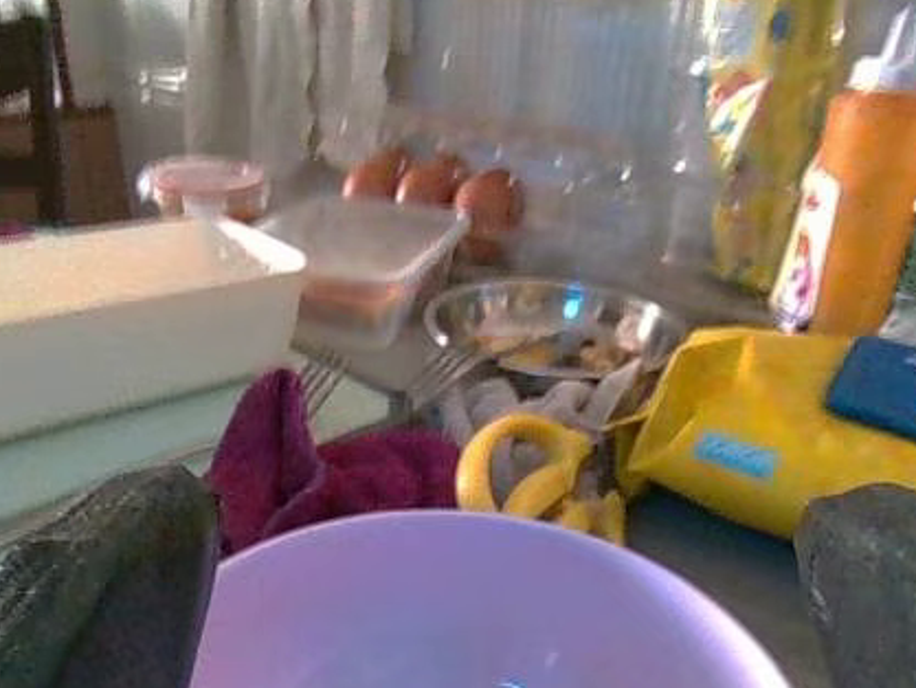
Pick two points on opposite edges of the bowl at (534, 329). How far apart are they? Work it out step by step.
Real span ~ 13.8 cm
Edges: (427, 329), (686, 329)
Span in the image = 686 - 427 = 259 px
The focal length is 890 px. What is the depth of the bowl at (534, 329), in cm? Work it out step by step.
Distance from the camera = focal length * real span / span in the image = 890 * 13.8 / 259 = 47.4 cm
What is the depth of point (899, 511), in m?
0.086
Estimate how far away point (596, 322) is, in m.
0.504
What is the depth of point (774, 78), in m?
0.540
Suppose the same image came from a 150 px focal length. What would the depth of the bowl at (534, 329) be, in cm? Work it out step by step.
Distance from the camera = focal length * real span / span in the image = 150 * 13.8 / 259 = 8.0 cm
